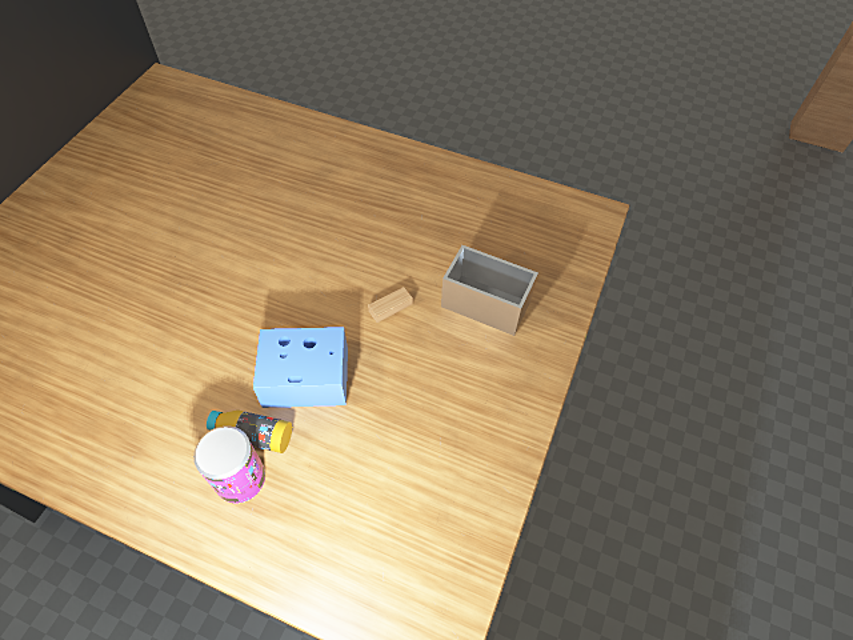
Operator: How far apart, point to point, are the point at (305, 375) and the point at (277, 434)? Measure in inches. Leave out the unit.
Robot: 4
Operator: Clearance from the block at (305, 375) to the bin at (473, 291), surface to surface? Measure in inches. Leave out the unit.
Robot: 7
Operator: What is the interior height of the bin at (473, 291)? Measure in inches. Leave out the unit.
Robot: 3
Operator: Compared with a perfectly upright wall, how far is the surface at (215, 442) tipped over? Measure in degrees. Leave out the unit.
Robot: 90
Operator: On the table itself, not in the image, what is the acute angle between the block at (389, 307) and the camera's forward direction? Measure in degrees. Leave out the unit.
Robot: 55
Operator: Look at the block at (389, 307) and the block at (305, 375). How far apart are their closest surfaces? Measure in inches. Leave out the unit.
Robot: 3
